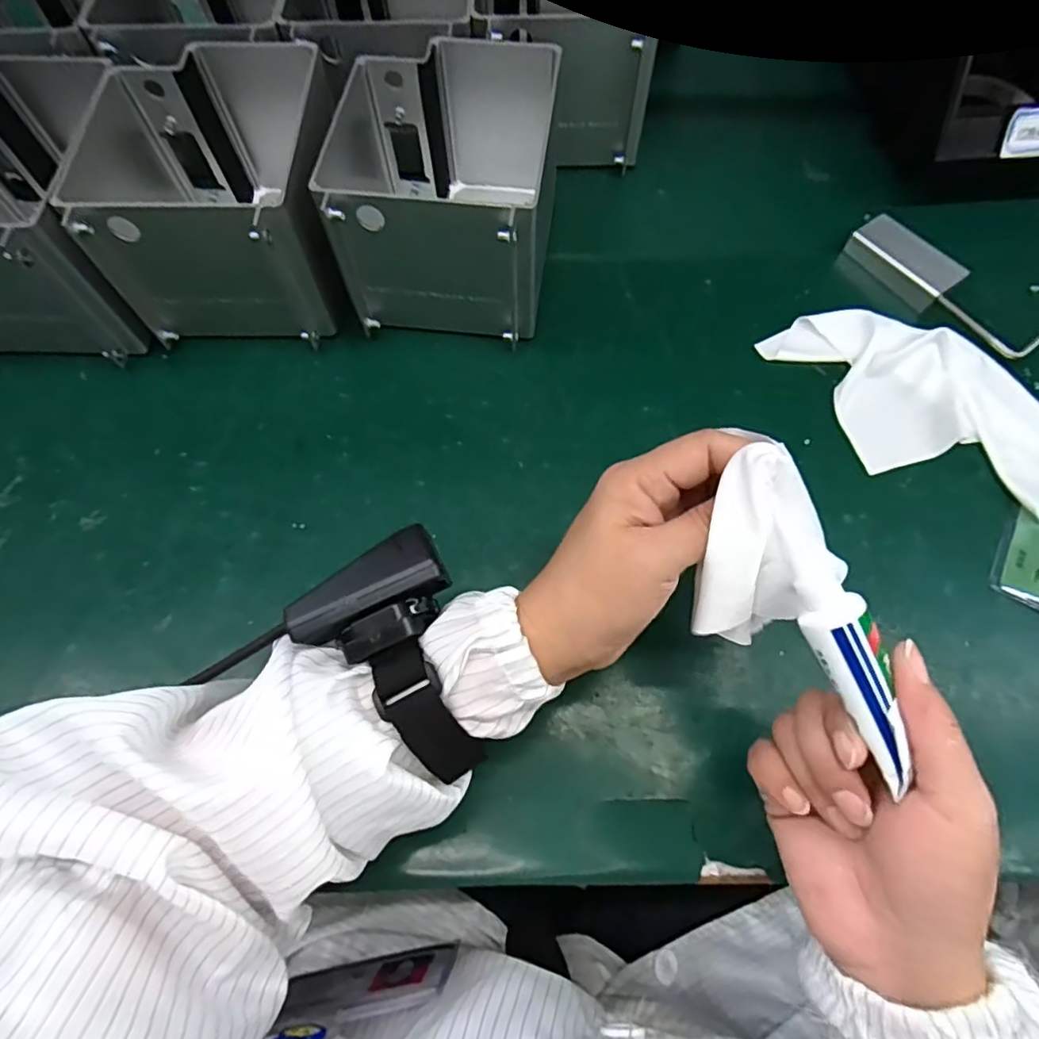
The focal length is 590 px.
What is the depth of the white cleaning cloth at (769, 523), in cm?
23.7
